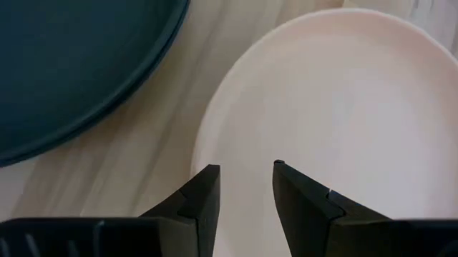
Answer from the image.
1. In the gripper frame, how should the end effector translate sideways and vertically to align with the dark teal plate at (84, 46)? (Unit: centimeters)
To line the gripper up with the dark teal plate at (84, 46) in its own frame, it should move 8.7 centimeters left and 5.4 centimeters up.
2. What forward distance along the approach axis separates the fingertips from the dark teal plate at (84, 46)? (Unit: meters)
The along-axis distance from the fingertips to the dark teal plate at (84, 46) works out to 0.034 meters.
